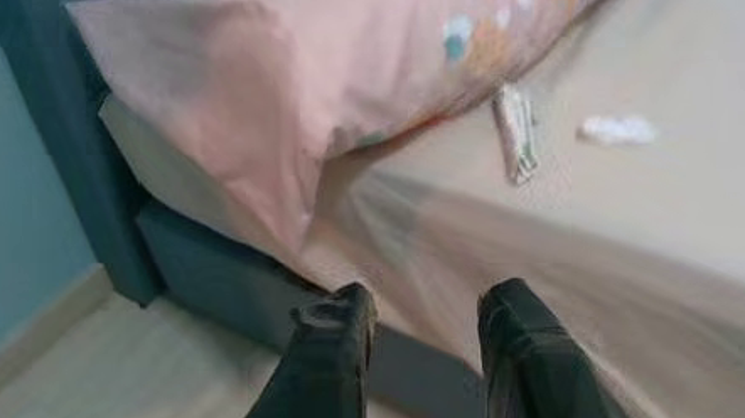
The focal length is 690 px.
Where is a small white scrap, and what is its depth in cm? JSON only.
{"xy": [627, 130], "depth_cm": 66.4}
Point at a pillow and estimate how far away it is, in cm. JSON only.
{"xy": [358, 26], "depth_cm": 61.3}
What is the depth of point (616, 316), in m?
0.60
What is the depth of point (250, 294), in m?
0.95
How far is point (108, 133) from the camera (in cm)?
91.9
